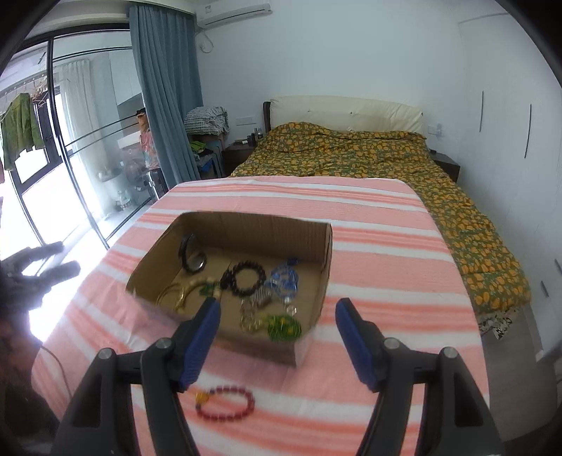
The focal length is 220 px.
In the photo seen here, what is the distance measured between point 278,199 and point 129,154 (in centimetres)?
256.7

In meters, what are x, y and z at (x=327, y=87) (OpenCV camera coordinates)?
(0.533, -1.659, 1.817)

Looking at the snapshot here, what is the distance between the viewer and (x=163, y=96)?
1.363 m

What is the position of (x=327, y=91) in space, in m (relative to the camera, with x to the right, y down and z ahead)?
(0.539, -1.615, 1.849)

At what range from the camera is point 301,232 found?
0.353 m

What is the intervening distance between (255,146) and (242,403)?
2.474 meters

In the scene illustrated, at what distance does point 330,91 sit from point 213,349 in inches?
96.63

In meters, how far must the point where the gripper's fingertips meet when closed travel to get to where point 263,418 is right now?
0.192

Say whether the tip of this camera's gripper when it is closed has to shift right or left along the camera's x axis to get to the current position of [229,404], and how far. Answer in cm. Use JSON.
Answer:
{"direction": "left", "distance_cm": 6.1}

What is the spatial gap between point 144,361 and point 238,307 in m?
0.279

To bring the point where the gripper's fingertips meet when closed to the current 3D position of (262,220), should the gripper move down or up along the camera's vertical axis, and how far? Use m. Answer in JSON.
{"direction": "up", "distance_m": 0.074}

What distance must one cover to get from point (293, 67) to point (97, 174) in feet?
9.344

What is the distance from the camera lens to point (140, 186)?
7.356ft

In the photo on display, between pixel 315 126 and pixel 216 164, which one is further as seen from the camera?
pixel 216 164

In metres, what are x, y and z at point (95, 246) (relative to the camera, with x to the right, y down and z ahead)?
(-2.139, 0.047, 1.881)

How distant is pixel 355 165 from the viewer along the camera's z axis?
151.3 cm

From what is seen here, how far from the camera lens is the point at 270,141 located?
1.978 meters

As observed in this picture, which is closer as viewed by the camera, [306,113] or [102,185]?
[306,113]

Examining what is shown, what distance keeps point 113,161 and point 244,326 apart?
10.549ft

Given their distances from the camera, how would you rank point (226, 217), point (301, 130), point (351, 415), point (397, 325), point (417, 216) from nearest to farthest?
1. point (351, 415)
2. point (397, 325)
3. point (226, 217)
4. point (417, 216)
5. point (301, 130)

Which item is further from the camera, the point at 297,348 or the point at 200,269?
the point at 200,269

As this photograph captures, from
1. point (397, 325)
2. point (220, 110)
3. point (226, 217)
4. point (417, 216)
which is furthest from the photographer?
point (220, 110)

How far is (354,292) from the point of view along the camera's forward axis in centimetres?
33.3

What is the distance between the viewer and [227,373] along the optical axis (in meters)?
0.250

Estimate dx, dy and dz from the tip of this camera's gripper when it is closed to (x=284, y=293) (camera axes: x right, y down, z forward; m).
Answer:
(0.011, 0.044, 0.209)

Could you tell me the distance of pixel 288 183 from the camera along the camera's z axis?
674 millimetres

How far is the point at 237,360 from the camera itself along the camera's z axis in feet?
0.870
